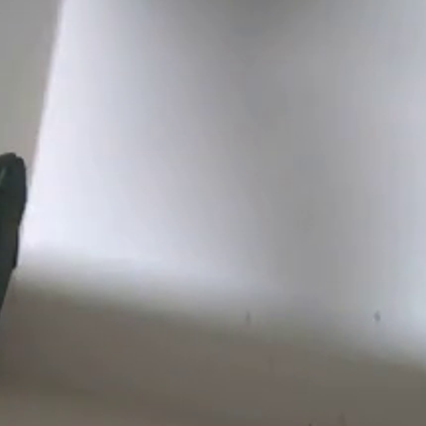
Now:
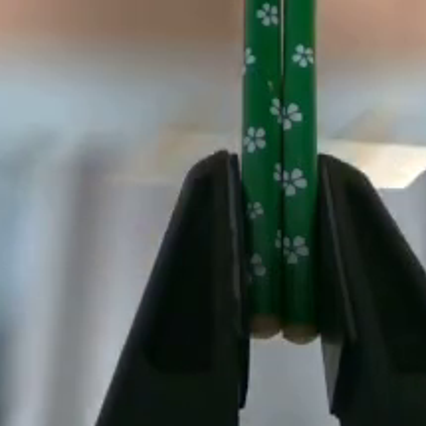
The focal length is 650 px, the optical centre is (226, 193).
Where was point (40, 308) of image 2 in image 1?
out of view
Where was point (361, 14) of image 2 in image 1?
out of view
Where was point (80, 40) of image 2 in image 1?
out of view
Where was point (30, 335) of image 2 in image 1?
out of view
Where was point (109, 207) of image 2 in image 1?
out of view
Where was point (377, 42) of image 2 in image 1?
out of view
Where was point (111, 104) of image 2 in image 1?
out of view
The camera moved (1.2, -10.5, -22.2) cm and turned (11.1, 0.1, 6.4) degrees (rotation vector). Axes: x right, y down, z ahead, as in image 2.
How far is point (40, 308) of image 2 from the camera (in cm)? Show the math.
Match in image 1: out of view, so can't triangulate
Depth by eye ≈ 45.9 cm
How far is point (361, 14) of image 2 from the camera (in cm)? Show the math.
Match in image 1: out of view, so can't triangulate
Depth by eye ≈ 21.4 cm
